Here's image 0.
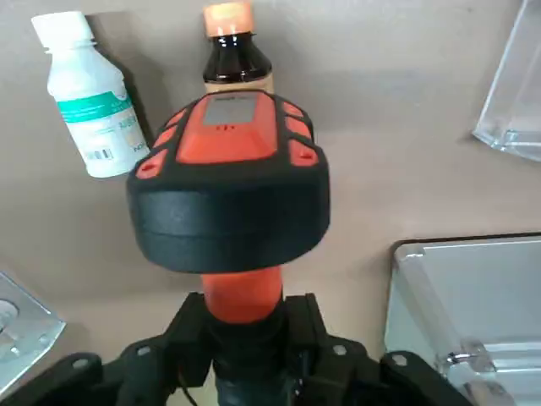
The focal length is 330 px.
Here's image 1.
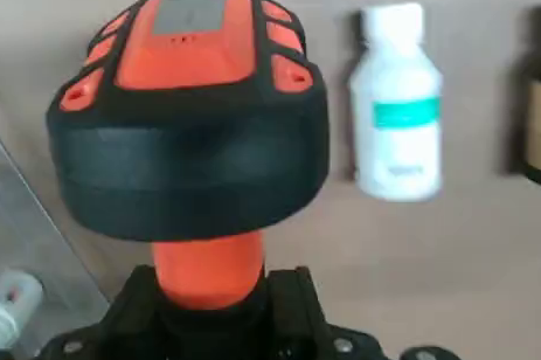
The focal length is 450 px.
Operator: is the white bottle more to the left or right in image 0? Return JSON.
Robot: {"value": "left"}
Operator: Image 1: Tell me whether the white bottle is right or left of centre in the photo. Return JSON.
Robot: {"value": "right"}
